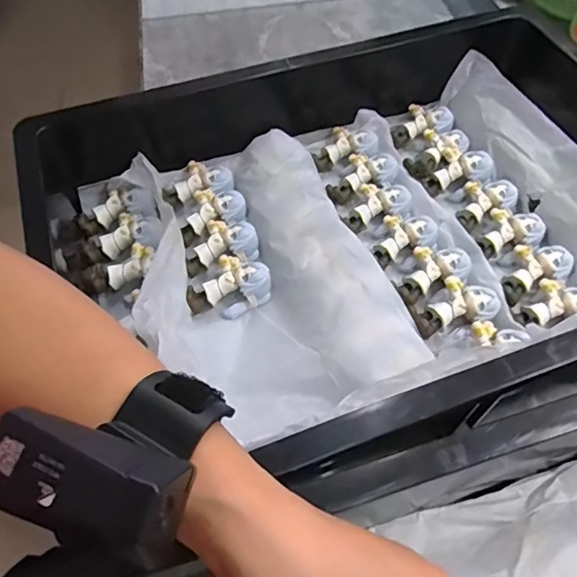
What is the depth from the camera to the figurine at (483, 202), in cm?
42.2
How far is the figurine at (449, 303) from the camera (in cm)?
36.8
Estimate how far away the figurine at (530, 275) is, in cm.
38.7
